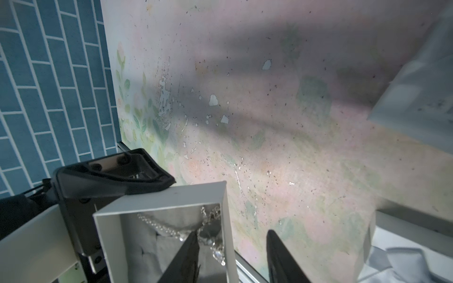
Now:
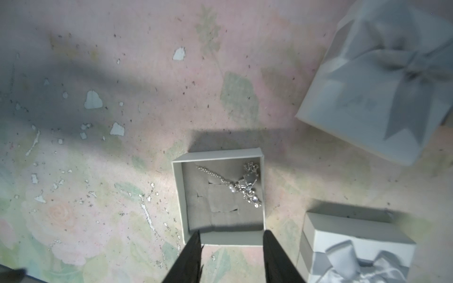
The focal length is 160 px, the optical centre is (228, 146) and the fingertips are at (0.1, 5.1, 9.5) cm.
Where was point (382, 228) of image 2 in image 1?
out of view
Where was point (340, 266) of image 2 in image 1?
[401, 269]
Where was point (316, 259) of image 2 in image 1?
[373, 253]
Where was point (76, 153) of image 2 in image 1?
[203, 132]
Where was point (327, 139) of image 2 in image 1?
[412, 140]
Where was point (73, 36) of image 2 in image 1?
[206, 61]
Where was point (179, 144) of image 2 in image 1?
[261, 132]
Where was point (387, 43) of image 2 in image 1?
out of view
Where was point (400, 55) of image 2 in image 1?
out of view
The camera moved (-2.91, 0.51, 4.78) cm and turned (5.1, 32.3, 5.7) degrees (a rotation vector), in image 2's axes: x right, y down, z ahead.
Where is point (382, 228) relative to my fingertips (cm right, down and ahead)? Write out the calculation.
Same point in image 1: out of view, so can't triangulate
Estimated depth: about 13.5 cm
Right of the camera: about 13.1 cm
Down from the camera: about 6.5 cm
From the fingertips = (right, down, depth) - fingertips = (13.1, 6.5, 13.5) - (0.1, 5.1, 9.5) = (13.0, 1.4, 4.0) cm
Between the fingers? no
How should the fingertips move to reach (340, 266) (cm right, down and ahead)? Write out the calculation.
Same point in image 1: (401, 269)
Lens distortion: small
With the camera's turn undone = (401, 269) rotated by (-5.1, -32.3, -5.7) degrees = (283, 239)
Shift in x = 283 - 340 = -57 px
Pixels from centre = 283 - 228 = 55 px
Depth = (focal length * move right - pixels from centre * move ahead) / shift = (160 * (-2.91) - 55 * 4.78) / (-57) = (-465.6 - 262.9) / (-57) = -728.5 / (-57) = 12.8 cm
Right of the camera: about 9.0 cm
Down from the camera: about 9.0 cm
From the fingertips = (right, down, depth) - fingertips = (9.0, 9.0, 12.8) - (0.1, 5.1, 9.5) = (8.9, 3.9, 3.3) cm
Between the fingers? no
